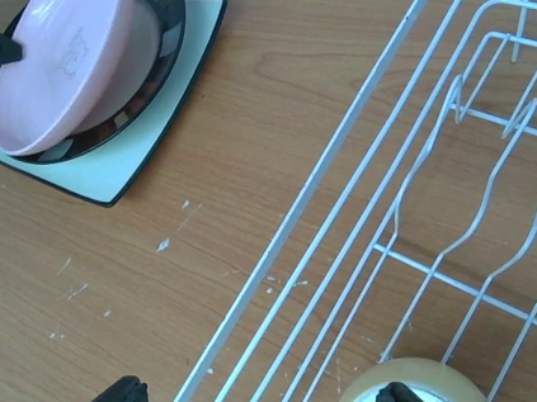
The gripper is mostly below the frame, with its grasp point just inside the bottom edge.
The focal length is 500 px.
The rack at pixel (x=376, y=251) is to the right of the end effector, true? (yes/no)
yes
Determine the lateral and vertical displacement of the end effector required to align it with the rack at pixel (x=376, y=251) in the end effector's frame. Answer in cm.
right: 7.7 cm, down: 9.9 cm
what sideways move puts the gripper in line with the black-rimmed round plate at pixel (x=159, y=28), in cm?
left: 9.5 cm
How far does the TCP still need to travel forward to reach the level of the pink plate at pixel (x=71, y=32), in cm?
40.6 cm
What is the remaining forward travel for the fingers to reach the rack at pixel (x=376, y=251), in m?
0.228 m
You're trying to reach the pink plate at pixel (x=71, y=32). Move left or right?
left
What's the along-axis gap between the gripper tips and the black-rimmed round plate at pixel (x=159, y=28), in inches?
15.7 in
